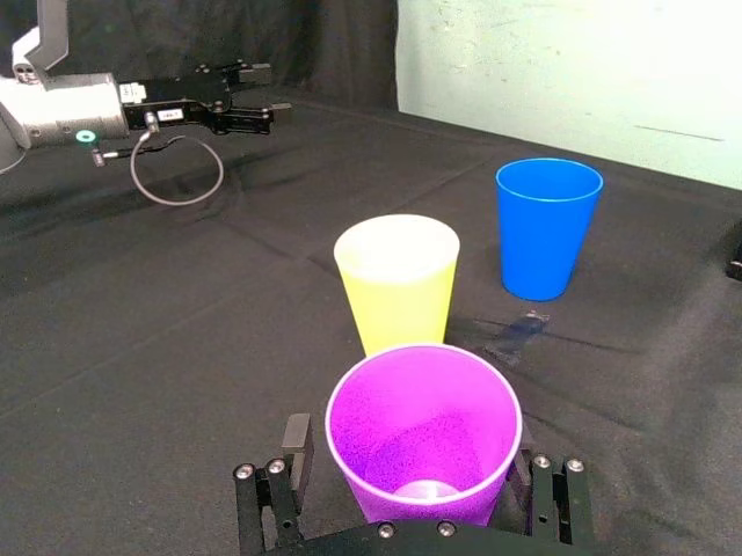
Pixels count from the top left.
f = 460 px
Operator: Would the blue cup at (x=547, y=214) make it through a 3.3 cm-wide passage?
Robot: Nope
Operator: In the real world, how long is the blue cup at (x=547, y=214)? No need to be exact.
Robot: 9 cm
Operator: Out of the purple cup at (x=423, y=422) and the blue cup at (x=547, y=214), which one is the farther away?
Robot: The blue cup
